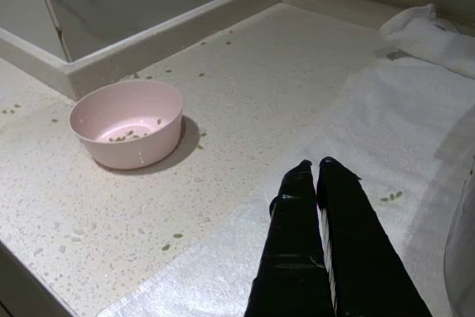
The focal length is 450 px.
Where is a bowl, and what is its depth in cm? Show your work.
Pixel: (128, 115)
Edge pixels: (70, 124), (181, 124)
Span in pixels = 181 - 70 = 111 px
Real span ≈ 11.9 cm
Distance from the camera = focal length * real span / span in pixels = 450 * 11.9 / 111 = 48.2 cm
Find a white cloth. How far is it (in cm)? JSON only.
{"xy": [400, 127], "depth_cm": 50.8}
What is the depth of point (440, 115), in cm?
51.8
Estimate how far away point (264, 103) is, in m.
0.562
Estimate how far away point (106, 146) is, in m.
0.444
